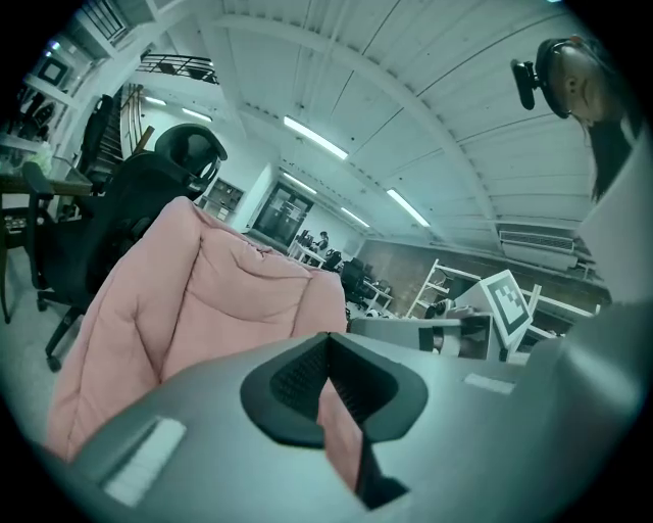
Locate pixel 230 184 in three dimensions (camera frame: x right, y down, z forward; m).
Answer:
(-2.743, -2.157, 3.674)

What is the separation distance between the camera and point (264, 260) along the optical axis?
48.3 centimetres

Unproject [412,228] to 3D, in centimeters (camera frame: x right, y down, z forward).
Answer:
(263.7, -99.7, 434.4)

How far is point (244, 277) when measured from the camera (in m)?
0.43

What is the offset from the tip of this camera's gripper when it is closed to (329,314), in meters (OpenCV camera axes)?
(-0.001, 0.140, 0.428)

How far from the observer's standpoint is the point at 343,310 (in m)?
0.58

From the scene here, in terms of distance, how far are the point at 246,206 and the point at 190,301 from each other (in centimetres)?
470.7

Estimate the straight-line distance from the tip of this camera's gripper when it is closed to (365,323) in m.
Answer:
0.03

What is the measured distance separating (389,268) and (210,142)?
5.25m

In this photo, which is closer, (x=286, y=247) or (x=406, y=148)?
(x=406, y=148)

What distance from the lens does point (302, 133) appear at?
2.27 m

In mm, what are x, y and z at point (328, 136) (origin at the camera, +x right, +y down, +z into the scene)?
(18, -2545, 2652)

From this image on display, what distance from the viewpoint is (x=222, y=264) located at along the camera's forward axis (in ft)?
1.31

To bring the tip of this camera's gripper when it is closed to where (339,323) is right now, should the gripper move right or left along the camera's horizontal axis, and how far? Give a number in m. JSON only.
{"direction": "right", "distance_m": 0.036}

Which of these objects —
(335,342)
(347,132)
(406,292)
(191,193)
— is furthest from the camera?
(406,292)

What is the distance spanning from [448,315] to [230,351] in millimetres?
522

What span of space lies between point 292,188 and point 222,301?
526.3 centimetres

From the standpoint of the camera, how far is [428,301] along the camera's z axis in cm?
303.1

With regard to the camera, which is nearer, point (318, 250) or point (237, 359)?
point (237, 359)

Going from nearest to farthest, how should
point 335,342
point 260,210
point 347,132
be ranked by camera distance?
point 335,342 → point 347,132 → point 260,210

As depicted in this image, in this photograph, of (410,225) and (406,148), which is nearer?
(406,148)

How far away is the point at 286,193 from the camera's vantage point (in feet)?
15.92

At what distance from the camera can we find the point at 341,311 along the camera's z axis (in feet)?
1.87

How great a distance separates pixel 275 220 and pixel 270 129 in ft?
8.89

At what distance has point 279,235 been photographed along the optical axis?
16.289 ft

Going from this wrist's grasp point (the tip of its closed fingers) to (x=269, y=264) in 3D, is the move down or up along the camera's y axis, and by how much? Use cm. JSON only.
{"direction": "up", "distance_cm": 4.2}

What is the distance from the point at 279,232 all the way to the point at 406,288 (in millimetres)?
4318
